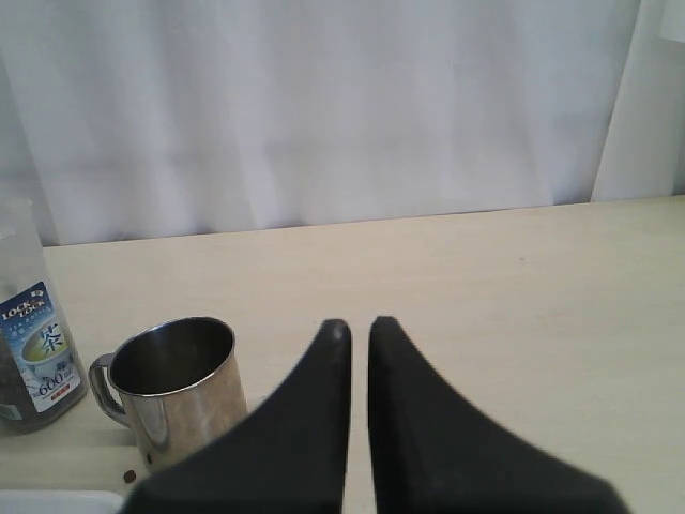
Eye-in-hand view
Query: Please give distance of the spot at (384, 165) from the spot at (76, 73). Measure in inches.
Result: Just about 15.2 inches.
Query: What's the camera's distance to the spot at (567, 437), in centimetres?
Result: Looks like 36.2 centimetres.
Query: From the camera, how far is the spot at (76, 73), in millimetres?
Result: 634 millimetres or so.
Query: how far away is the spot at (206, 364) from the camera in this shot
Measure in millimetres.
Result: The spot at (206, 364) sits about 398 millimetres away.
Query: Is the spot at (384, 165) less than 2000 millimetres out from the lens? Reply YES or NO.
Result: YES
